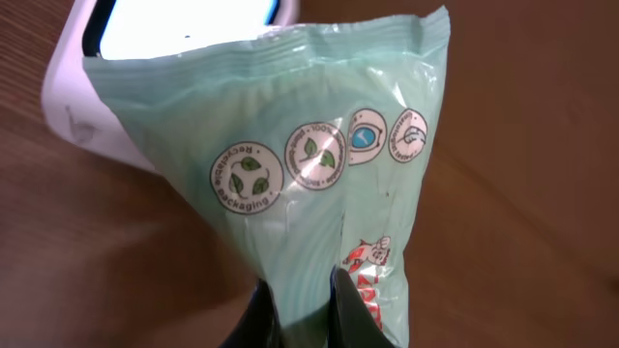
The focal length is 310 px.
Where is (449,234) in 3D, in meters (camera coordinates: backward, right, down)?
(-0.335, 0.153, 0.066)

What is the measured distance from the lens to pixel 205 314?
0.205 meters

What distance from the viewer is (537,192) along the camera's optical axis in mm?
379

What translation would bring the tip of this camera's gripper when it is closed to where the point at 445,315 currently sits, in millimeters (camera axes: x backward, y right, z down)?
(-222, 141, 111)

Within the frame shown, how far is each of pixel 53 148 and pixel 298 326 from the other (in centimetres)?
18.0

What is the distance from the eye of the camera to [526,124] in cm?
28.5

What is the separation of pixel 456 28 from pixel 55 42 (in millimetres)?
260

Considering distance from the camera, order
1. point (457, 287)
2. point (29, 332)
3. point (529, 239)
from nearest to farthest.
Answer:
1. point (29, 332)
2. point (457, 287)
3. point (529, 239)

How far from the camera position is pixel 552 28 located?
0.201 meters

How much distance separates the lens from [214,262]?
0.212 m

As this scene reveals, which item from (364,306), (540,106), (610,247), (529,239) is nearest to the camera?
(364,306)

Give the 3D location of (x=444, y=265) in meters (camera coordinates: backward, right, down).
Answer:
(-0.326, 0.144, 0.097)

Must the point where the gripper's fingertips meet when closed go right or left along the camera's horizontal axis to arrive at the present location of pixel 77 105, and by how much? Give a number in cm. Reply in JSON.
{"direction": "left", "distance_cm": 10.3}

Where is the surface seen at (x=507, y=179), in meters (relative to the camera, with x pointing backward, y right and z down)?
(-0.368, 0.237, 0.008)

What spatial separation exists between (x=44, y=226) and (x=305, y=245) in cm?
17.2

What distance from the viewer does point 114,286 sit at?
0.599 ft

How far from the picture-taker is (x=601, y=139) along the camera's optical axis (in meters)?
0.272

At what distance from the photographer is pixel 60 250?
0.172m

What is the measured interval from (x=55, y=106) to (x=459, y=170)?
361 millimetres

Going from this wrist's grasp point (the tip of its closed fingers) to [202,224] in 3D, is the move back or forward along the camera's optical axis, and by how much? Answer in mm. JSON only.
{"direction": "forward", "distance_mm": 117}

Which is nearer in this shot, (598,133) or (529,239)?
(598,133)

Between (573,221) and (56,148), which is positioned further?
(573,221)

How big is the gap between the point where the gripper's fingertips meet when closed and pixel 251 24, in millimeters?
133

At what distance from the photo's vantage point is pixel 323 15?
9.40 inches

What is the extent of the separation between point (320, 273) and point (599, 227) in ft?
1.654

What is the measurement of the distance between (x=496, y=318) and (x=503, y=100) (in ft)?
0.831

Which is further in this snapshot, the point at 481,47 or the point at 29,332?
the point at 481,47
